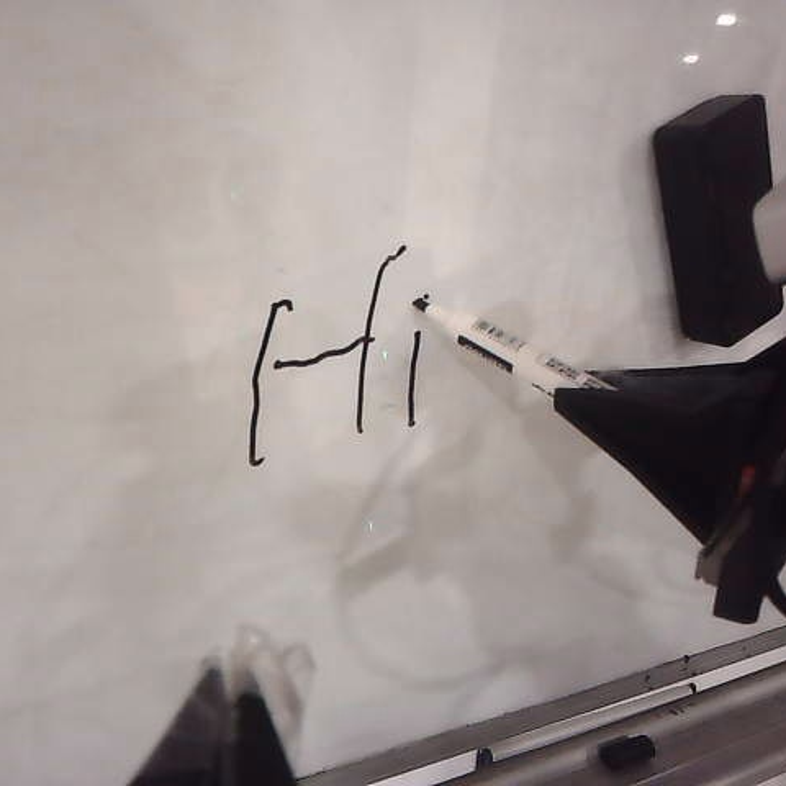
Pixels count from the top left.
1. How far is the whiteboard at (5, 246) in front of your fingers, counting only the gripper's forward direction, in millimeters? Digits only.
195
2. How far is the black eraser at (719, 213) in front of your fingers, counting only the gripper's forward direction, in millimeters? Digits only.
309
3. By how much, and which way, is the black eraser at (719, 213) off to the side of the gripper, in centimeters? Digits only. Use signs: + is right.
21.8
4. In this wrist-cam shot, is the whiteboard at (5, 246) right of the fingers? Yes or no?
No
